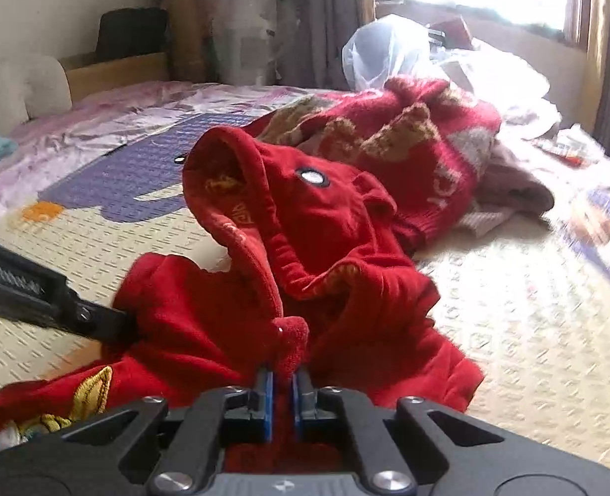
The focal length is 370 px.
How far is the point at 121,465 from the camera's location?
0.055 m

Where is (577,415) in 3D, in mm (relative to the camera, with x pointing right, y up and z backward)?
(187, -106, -182)

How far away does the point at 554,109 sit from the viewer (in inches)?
36.43

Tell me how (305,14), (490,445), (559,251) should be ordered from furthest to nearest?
(305,14) > (559,251) > (490,445)

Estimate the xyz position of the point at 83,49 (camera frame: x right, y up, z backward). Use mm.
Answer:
(-927, 888, -1229)

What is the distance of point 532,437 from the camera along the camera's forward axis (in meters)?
0.176

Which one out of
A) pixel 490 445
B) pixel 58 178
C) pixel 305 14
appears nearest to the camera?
pixel 490 445

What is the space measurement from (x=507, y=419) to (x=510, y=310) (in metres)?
0.111

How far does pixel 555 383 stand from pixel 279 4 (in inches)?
67.20

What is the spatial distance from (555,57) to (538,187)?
1613 millimetres

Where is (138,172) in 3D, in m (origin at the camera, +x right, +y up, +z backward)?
(-0.245, 0.118, -0.509)

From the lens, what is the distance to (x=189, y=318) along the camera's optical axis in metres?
0.166

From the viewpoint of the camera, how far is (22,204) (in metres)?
0.455

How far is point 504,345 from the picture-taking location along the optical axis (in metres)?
0.244

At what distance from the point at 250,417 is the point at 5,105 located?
1333 mm

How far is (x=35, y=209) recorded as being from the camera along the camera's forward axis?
1.401ft

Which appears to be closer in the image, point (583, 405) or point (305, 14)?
point (583, 405)

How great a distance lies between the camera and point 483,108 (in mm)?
486

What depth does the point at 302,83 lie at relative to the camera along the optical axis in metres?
1.522

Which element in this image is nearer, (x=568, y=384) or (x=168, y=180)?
(x=568, y=384)

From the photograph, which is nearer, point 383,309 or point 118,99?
point 383,309

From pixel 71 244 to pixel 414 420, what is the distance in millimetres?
391

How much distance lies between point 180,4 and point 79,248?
5.311 ft
